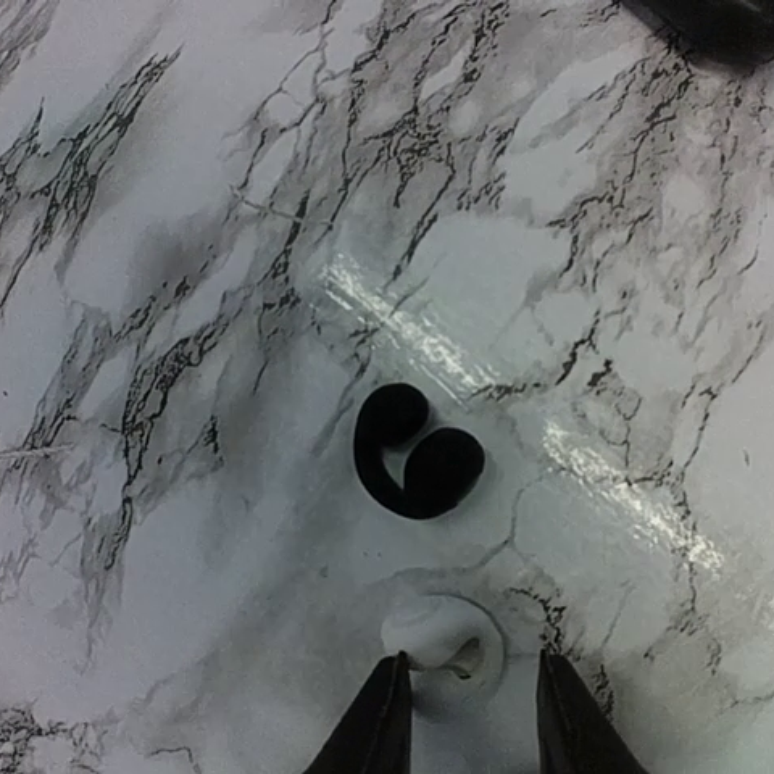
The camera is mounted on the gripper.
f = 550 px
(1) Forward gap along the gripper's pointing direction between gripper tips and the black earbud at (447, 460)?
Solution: 2.3 cm
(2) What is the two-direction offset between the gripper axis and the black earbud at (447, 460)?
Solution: 0.5 cm to the left; 3.5 cm up
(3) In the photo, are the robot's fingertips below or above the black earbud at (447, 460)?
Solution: below
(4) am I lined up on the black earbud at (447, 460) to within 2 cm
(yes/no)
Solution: no
